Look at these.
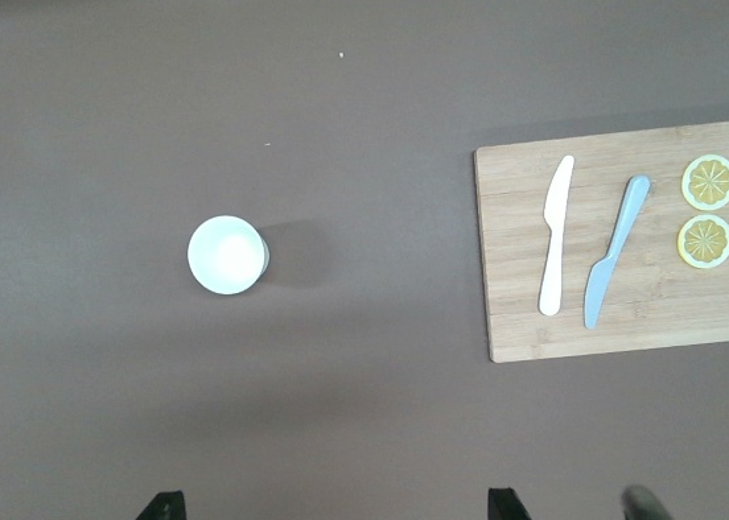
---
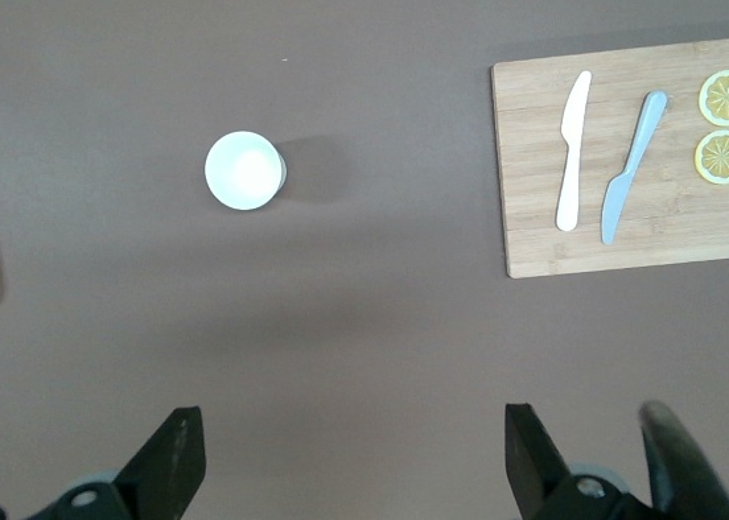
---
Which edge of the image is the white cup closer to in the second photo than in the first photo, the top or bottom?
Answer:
top
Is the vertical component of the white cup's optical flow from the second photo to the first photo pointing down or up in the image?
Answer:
down
